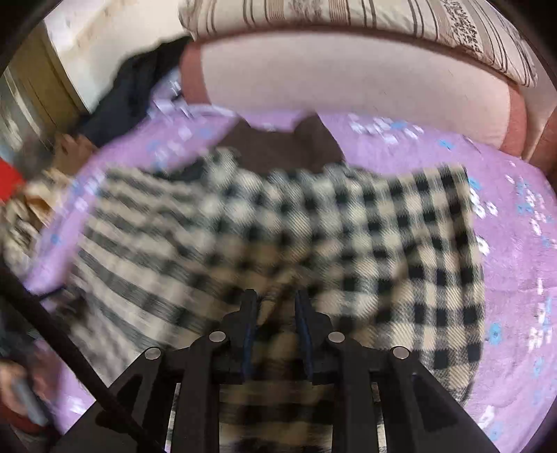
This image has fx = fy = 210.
The spot at pixel column 297, row 96 appears at a camera distance of 35 cm.
The spot at pixel column 244, row 88 appears at a camera distance of 36 cm.
The spot at pixel column 354, row 152 appears at a camera distance of 26 cm.
The spot at pixel column 207, row 348 appears at a camera distance of 7 cm.
The spot at pixel column 314, row 378 appears at a camera distance of 6 cm.
The spot at pixel column 234, row 114 appears at a camera distance of 40 cm.
From the viewpoint of this photo, the spot at pixel column 253, row 300 is 11 cm away.
